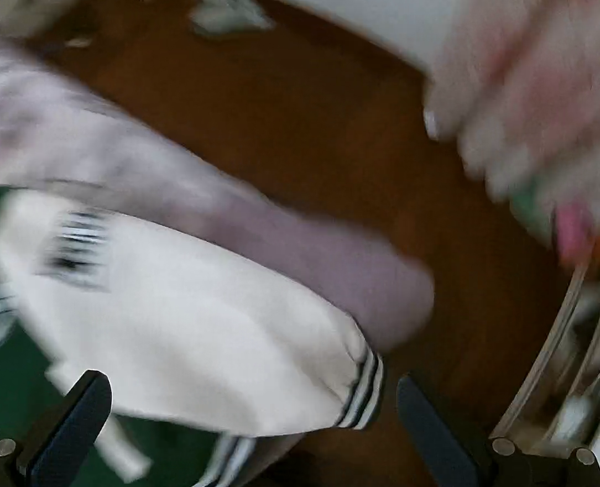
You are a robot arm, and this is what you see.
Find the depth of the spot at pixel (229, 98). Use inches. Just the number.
13.3
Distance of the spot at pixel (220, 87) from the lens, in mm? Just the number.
340
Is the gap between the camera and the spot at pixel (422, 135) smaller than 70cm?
Yes
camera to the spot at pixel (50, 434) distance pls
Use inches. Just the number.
2.2
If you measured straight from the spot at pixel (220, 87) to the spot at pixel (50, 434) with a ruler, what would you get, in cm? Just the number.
36.0
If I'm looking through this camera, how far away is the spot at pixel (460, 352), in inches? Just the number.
11.0
